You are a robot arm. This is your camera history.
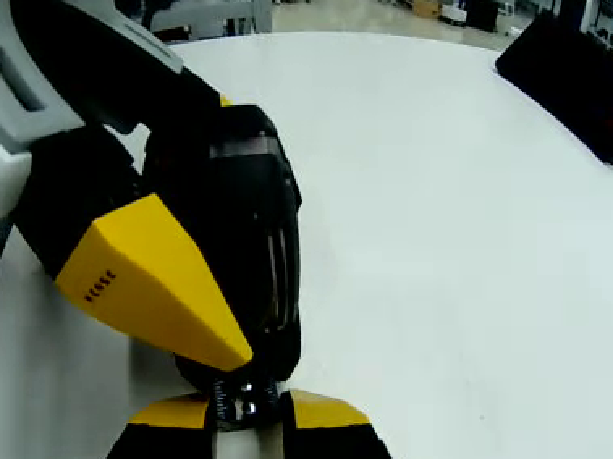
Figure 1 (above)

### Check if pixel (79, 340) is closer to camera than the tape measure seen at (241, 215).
No.

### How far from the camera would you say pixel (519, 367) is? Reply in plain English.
The camera is 140 mm from pixel (519, 367).

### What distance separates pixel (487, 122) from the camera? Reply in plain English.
About 298 mm.

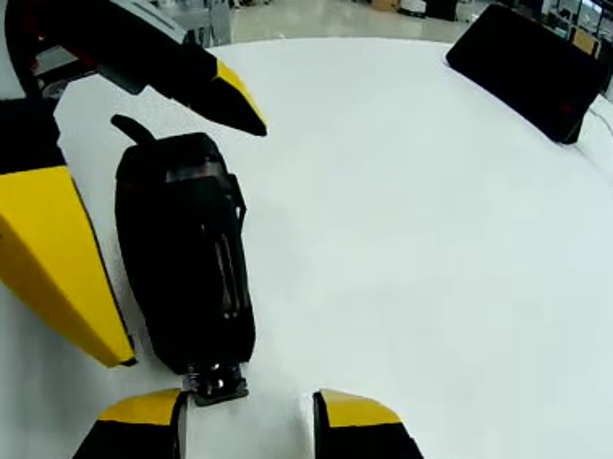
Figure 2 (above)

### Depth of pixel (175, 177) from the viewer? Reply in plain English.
Somewhere near 113 mm.

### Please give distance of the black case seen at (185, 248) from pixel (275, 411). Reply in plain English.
Around 85 mm, point to point.

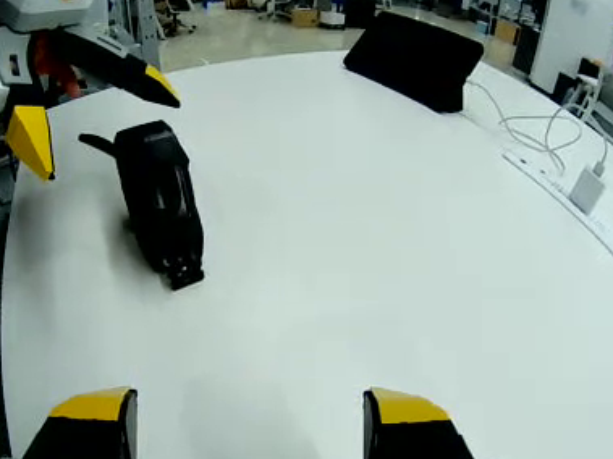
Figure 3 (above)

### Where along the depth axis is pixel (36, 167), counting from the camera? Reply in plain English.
About 137 mm from the camera.

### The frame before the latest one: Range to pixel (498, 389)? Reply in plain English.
Somewhere near 152 mm.

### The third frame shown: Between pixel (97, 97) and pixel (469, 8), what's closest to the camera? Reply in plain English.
Should be pixel (97, 97).

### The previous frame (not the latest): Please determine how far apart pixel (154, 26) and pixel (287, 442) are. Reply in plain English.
It comes to 197 mm.

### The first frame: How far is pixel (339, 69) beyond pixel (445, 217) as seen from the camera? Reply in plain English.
It's 136 mm farther away.

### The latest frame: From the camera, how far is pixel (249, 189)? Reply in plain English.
The depth is 301 mm.

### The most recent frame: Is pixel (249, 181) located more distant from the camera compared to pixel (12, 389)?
Yes.

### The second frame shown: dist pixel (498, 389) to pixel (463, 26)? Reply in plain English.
That's roughly 5086 mm.

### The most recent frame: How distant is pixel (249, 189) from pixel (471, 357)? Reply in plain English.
About 226 mm.

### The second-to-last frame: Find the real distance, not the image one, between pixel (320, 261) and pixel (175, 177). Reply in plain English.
Roughly 107 mm.

